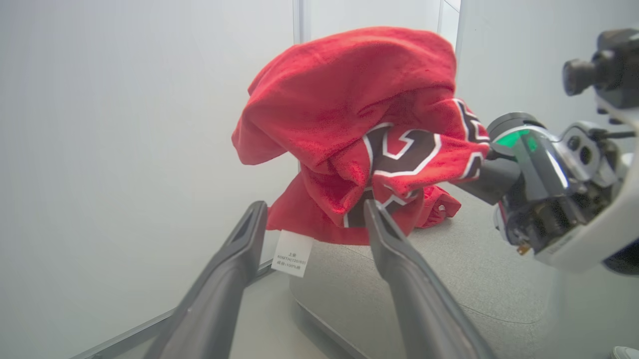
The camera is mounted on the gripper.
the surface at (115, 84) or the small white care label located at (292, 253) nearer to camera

small white care label located at (292, 253)

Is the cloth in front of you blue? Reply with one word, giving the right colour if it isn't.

Red

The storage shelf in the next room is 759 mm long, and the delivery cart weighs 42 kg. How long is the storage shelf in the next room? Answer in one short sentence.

The storage shelf is 759 mm long.

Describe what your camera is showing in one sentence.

A bunched-up red garment with black and white markings is held up by another robot arm on the right, with my two dark gripper fingers in the foreground and pale walls behind.

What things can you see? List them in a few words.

Red garment, white tag, gripper fingers, robot arm, grey surface, pale walls

